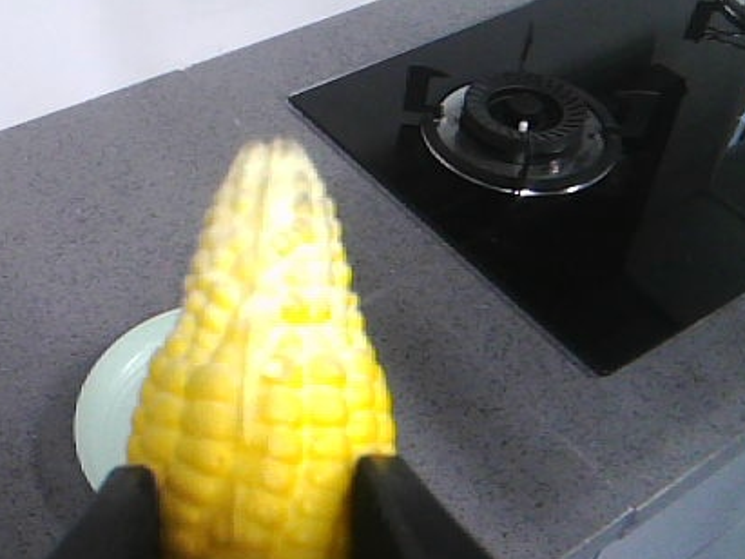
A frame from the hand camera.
If the corn cob were pushed toward the left edge of the photo, would it get horizontally farther from the burner? Answer: yes
Would the burner survive a crop that discards the left half of the image? Answer: yes
Would an on-camera flash light the burner more strongly than the corn cob? Answer: no
